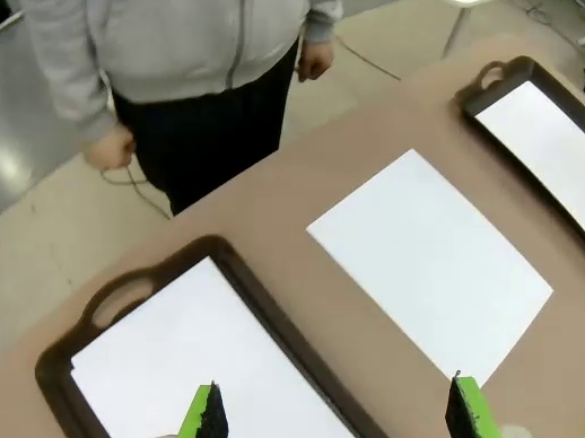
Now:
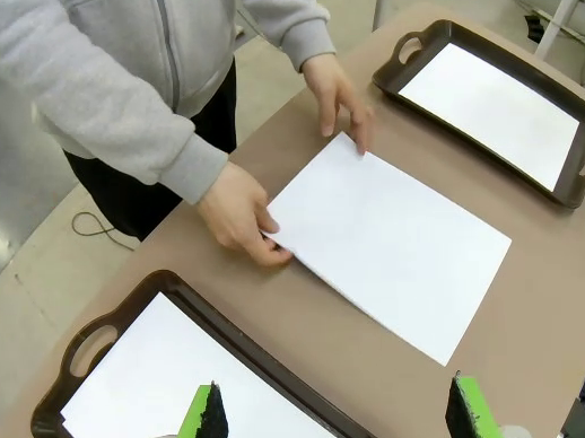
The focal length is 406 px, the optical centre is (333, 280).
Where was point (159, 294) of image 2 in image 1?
[207, 258]
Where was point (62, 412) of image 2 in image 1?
[72, 360]
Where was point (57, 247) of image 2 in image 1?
[79, 188]
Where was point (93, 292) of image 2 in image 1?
[106, 242]
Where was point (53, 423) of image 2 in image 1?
[61, 371]
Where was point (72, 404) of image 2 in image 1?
[86, 353]
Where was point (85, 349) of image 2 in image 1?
[114, 298]
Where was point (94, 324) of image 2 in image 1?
[130, 275]
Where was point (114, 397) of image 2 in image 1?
[134, 355]
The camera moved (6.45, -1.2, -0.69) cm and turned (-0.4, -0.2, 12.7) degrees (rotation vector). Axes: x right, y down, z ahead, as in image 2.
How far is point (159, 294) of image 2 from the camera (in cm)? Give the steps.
Match in image 1: (207, 258)
Lens distortion: too large to triangulate
Estimated depth ≈ 48.6 cm
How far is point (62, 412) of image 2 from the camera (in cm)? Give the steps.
Match in image 1: (72, 360)
Lens distortion: too large to triangulate
Estimated depth ≈ 42.2 cm
